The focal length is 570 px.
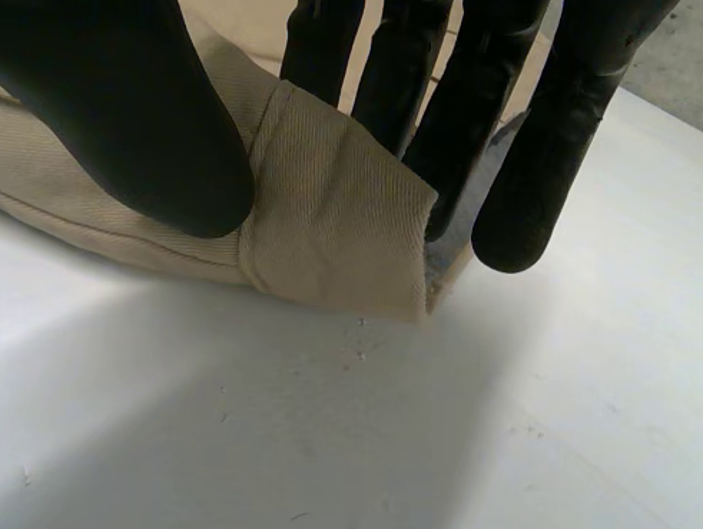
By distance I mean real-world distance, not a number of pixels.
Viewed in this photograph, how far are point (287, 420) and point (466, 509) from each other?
4.3cm

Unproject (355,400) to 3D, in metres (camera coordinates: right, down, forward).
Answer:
(0.001, 0.031, 0.131)

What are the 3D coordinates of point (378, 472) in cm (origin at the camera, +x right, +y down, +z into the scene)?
(0.6, 4.4, 12.0)

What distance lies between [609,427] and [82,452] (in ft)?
0.431

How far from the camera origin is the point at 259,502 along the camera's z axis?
107mm

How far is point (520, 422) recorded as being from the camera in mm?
146

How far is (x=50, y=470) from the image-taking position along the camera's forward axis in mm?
98

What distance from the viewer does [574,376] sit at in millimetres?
166

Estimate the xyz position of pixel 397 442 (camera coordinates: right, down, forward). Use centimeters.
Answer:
(1.0, 4.0, 12.7)

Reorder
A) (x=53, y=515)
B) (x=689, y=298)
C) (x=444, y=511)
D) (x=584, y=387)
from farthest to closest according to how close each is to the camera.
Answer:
(x=689, y=298) > (x=584, y=387) > (x=444, y=511) > (x=53, y=515)

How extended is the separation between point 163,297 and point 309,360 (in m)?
0.038

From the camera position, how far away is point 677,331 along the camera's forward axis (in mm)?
204

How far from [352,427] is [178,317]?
0.047 m

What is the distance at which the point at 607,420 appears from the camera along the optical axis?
15.8cm

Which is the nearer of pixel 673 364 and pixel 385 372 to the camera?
pixel 385 372

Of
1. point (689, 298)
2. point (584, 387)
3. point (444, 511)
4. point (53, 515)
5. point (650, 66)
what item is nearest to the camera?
point (53, 515)

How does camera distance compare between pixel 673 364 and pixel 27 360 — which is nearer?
pixel 27 360

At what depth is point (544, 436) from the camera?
0.146 meters

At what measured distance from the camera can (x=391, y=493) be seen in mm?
117

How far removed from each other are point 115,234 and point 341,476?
0.248 feet

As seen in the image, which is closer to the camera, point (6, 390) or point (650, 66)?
point (6, 390)

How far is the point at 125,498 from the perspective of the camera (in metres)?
0.099

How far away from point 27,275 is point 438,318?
107 mm
